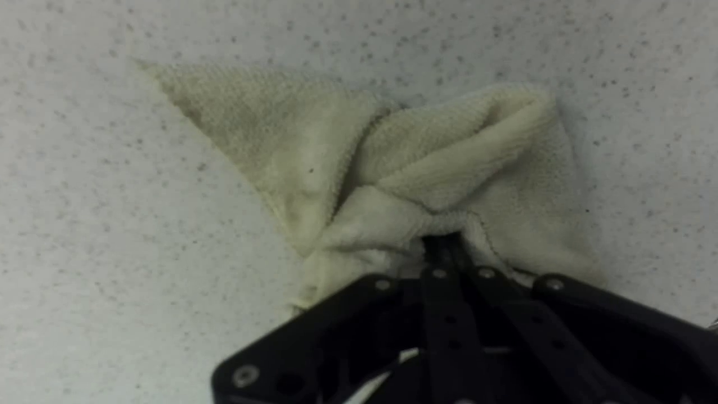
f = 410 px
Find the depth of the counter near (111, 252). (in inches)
Roughly 6.9 inches.
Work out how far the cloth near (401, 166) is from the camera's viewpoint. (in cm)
14.8 centimetres from the camera.
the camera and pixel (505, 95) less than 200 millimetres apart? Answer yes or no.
yes
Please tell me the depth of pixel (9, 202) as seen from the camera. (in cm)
Looks like 16.4 centimetres.
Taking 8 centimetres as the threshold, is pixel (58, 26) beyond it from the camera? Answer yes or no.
yes
